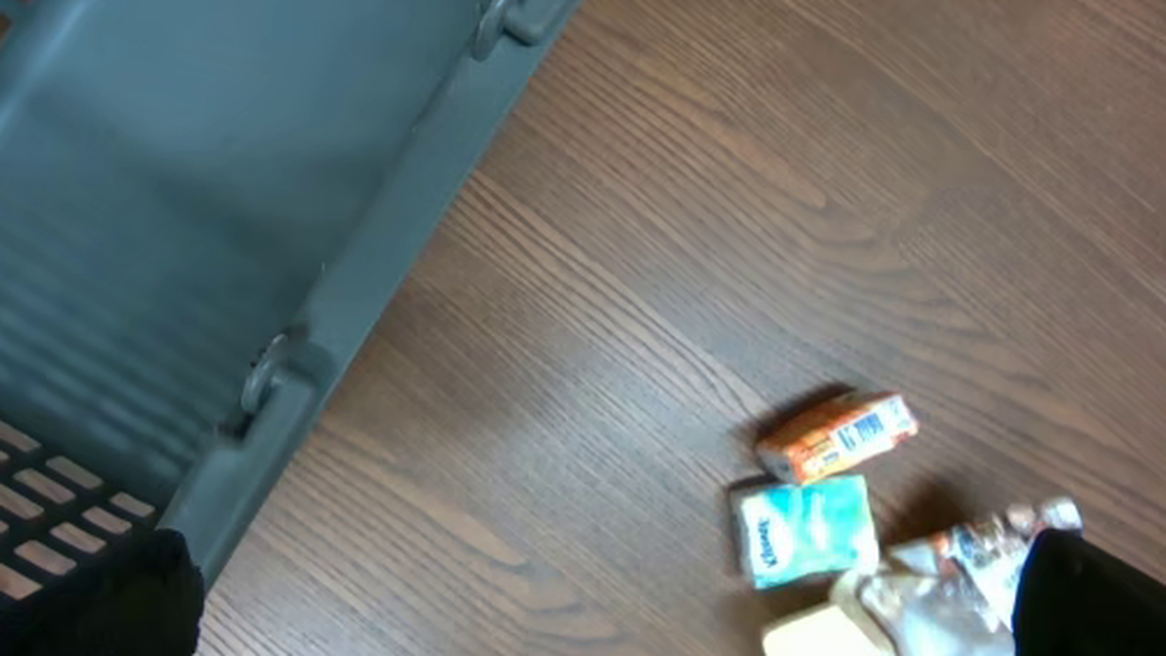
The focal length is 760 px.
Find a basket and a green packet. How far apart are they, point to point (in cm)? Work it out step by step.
Basket: pixel (172, 86), depth ≈ 40.7 cm
Green packet: pixel (805, 520), depth ≈ 42.6 cm
Offset across the image ≈ 42.4 cm
Depth offset = 42.6 − 40.7 = 1.9 cm
Distance = √(offset across the image² + depth offset²) = √(42.4² + 1.9²) = 42.4 cm
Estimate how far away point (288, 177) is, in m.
0.412
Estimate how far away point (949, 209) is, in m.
0.472
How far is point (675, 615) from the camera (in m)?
0.446
